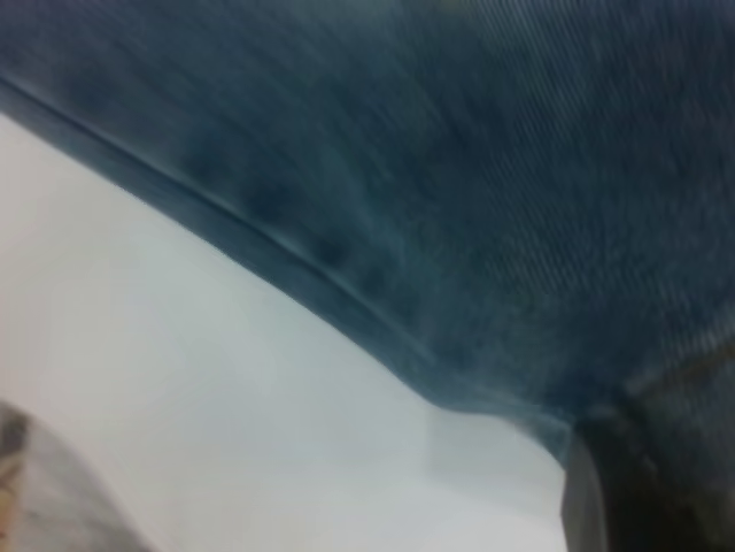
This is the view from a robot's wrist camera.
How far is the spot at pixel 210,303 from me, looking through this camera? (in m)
0.182 meters
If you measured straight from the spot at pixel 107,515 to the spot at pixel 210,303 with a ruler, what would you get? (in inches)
17.6 inches
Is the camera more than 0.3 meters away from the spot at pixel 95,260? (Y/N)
N
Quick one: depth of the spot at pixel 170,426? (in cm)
19.5 centimeters
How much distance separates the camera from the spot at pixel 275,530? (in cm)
19.4 centimeters
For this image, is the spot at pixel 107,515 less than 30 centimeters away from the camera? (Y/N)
N
